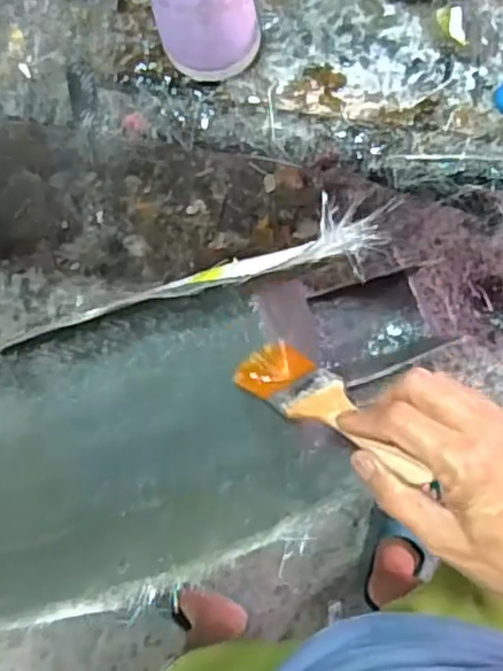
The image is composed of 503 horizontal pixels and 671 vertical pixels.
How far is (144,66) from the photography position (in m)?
0.65

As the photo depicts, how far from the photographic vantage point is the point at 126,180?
4.589 ft

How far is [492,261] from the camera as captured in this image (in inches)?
51.05

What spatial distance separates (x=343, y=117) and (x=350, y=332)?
551mm

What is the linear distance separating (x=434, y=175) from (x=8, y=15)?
424 mm

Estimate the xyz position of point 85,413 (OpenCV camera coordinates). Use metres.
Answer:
(-0.107, 0.049, 0.500)

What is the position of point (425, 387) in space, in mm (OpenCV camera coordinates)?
(89, 27, 374)

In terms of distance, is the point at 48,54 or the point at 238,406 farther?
the point at 48,54

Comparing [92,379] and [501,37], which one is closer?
[92,379]

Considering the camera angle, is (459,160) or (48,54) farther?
(48,54)

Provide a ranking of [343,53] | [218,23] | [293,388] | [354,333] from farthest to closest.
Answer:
[354,333], [343,53], [218,23], [293,388]

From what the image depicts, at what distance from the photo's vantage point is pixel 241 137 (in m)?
0.65

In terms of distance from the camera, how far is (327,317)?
45.32 inches

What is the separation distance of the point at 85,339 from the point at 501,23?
1.477 ft

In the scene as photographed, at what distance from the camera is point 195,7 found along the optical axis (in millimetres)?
548

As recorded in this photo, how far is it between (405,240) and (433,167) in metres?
0.71

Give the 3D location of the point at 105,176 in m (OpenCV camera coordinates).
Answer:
(-0.275, -0.304, 1.413)

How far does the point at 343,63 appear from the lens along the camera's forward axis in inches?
25.08

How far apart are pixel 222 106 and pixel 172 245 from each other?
2.453 ft

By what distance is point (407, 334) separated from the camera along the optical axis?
114.8cm

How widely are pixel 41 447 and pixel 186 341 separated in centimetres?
12.7

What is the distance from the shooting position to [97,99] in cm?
66.8

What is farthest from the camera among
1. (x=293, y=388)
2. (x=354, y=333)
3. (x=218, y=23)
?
(x=354, y=333)
